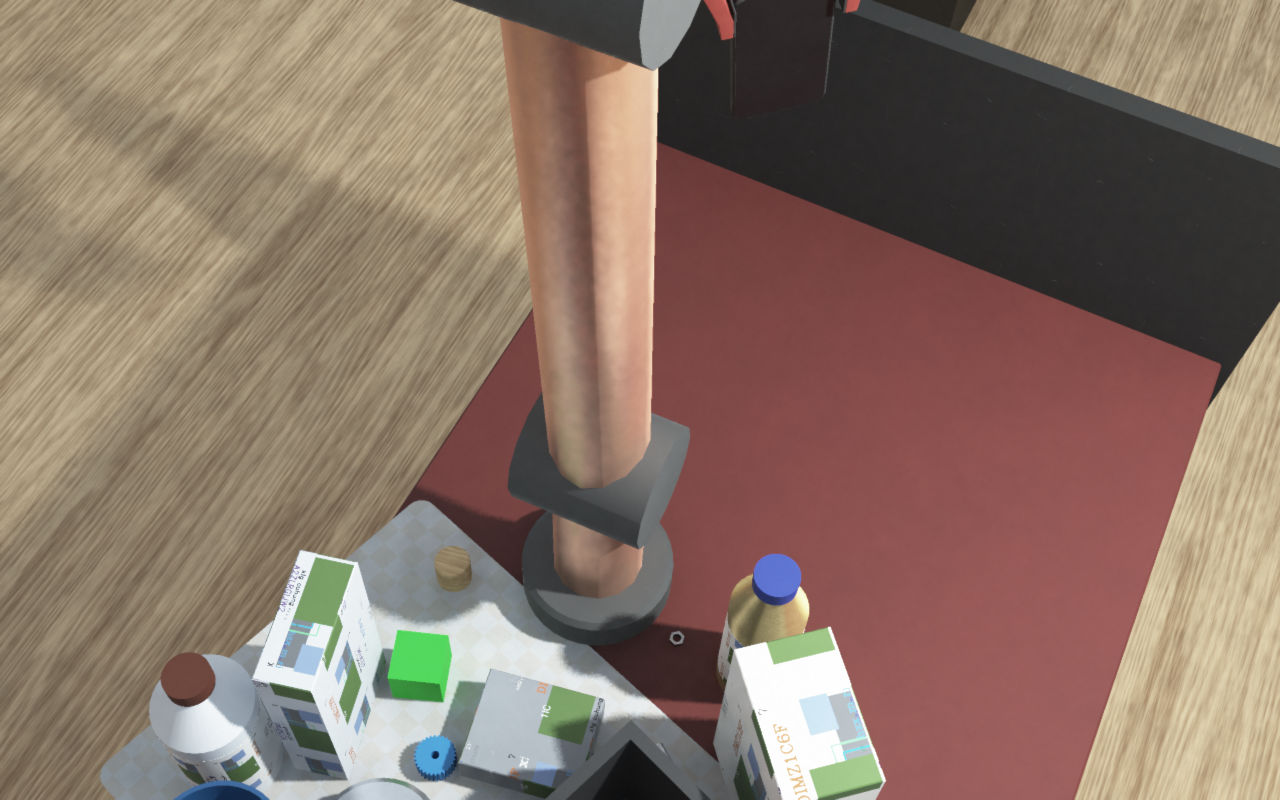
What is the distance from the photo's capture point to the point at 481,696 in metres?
1.026

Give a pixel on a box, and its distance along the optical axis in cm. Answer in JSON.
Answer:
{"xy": [529, 734], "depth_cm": 101.2}

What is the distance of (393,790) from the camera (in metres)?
0.982

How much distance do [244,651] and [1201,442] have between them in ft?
5.143

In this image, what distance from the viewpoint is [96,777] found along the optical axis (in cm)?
185.8

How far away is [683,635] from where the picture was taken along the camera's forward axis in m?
1.081

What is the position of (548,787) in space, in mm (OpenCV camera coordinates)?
(-61, 258, 994)

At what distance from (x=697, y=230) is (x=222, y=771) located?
0.600 m

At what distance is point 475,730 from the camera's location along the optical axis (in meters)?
1.012

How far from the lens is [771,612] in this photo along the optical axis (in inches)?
37.38

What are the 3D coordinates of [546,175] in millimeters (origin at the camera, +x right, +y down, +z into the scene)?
(-41, -98, 647)

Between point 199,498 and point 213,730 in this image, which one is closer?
point 213,730

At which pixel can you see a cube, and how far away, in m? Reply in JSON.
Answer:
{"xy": [420, 666], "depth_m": 1.028}

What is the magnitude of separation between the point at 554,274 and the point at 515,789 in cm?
44.5

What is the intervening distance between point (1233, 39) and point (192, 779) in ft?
7.541

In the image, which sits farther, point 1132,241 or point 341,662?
point 1132,241

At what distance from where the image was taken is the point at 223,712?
0.917 metres

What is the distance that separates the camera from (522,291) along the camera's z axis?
7.476ft

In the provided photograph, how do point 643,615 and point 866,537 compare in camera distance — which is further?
point 866,537
